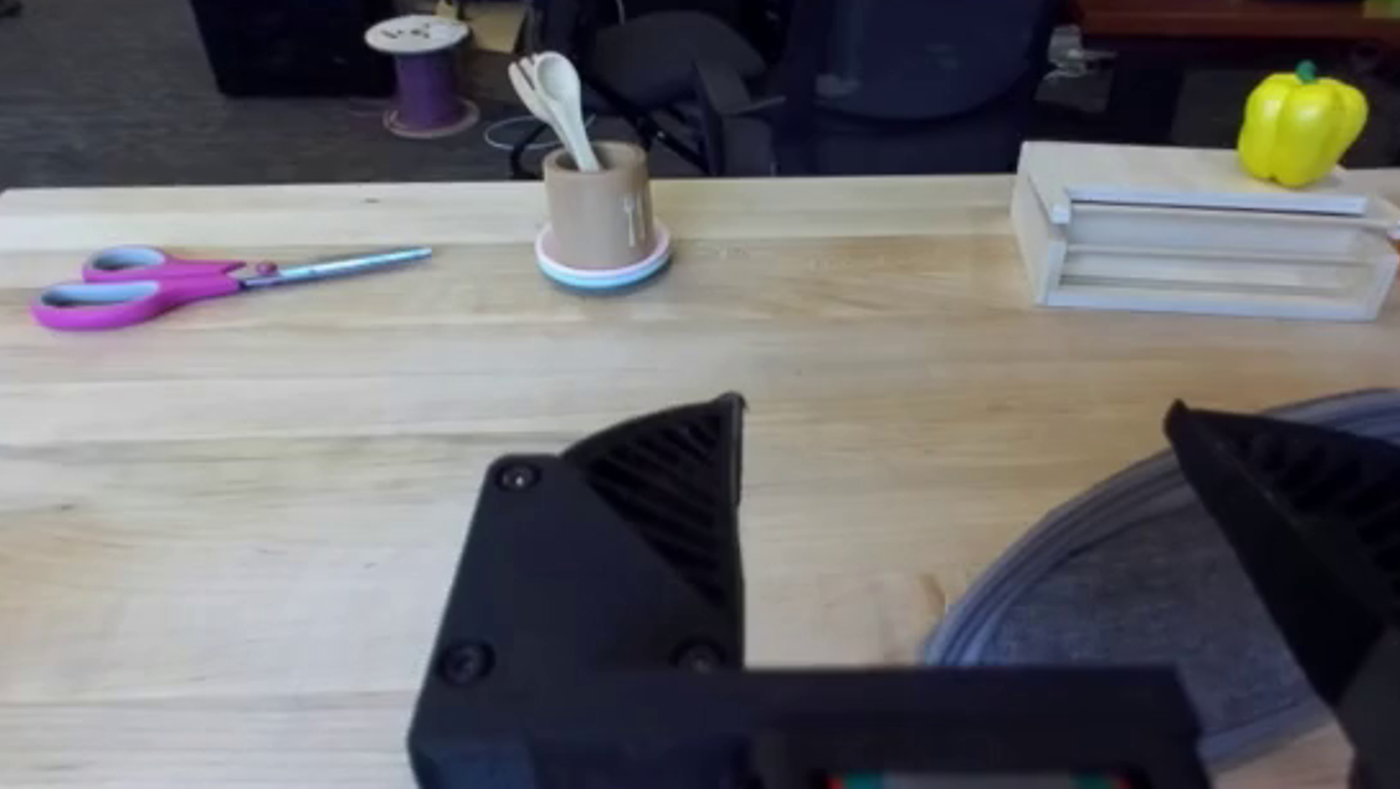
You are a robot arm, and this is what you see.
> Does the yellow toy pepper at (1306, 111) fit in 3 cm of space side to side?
No.
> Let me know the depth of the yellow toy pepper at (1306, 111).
About 49.6 cm.
